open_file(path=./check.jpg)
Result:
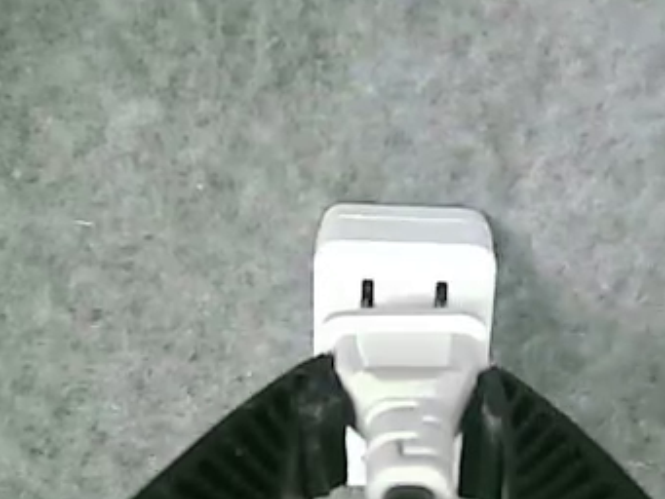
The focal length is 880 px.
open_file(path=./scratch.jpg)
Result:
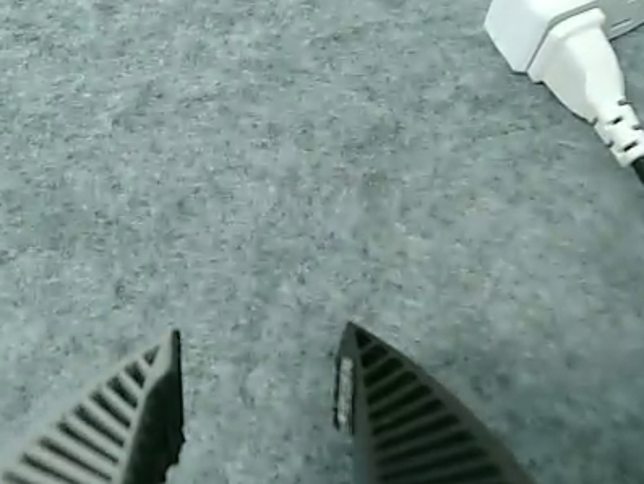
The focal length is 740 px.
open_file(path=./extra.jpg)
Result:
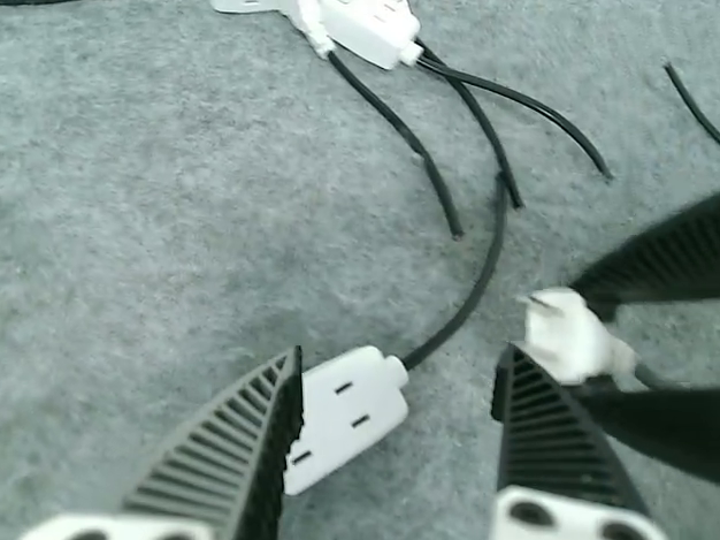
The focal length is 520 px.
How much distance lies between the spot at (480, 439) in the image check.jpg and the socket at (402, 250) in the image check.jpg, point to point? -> 3.7 centimeters
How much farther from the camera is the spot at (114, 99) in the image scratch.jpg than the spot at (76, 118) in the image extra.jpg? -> 6.1 centimeters
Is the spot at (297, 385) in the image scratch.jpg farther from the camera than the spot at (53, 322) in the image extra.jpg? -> yep
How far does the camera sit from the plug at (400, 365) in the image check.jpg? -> 13.2 centimeters
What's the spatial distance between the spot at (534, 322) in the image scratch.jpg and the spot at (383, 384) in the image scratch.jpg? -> 8.8 centimeters
